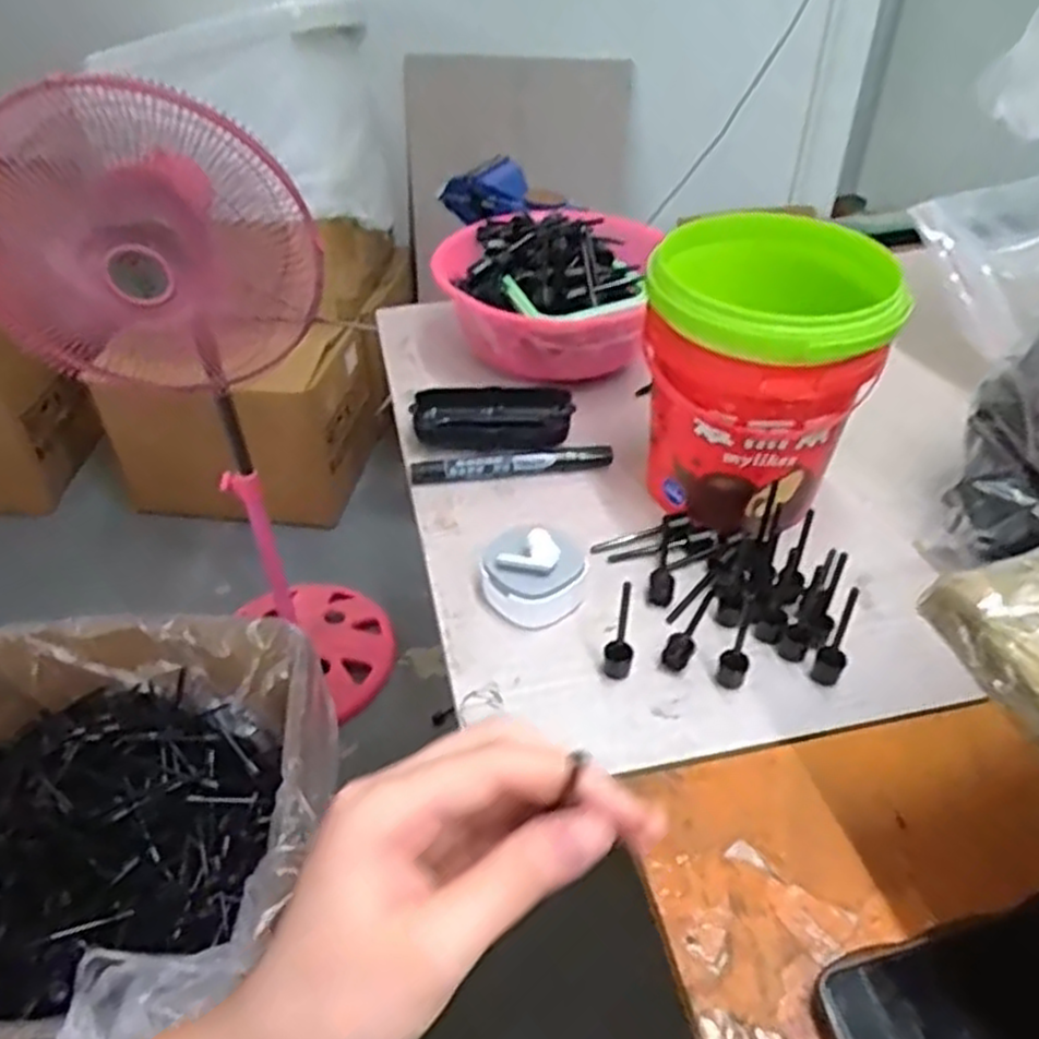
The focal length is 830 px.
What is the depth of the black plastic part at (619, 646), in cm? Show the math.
Opposite edges: (624, 582), (615, 680)
Actual size across the line of sight ≈ 4.9 cm
Apparent size = √((624 - 615)² + (680 - 582)²) = 98 px
Depth = focal length · actual size / apparent size = 830 · 4.9 / 98 = 41.5 cm
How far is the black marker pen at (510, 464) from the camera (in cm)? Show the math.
Opposite edges: (410, 474), (612, 456)
Actual size across the line of sight ≈ 13.7 cm
Apparent size = √((612 - 410)² + (474 - 456)²) = 203 px
Depth = focal length · actual size / apparent size = 830 · 13.7 / 203 = 56.0 cm
